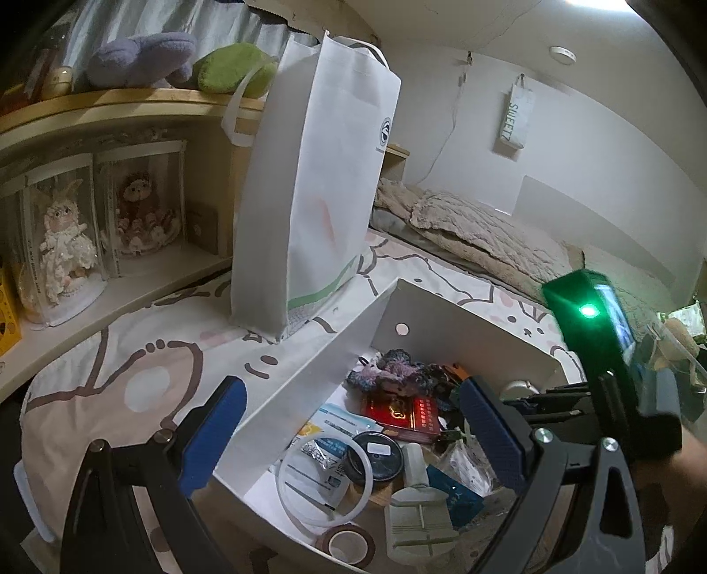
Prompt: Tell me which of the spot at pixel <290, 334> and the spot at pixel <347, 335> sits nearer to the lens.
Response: the spot at pixel <347, 335>

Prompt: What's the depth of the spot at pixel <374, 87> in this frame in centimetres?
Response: 25.2 centimetres

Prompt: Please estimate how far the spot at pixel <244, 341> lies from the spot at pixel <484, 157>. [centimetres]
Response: 123.7 centimetres

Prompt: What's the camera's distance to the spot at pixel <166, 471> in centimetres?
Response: 5.0 centimetres

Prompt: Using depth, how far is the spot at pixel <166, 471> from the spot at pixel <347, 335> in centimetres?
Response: 18.6 centimetres

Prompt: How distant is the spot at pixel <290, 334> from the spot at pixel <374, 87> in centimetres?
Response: 33.7 centimetres

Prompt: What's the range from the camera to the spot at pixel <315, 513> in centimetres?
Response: 17.2 centimetres

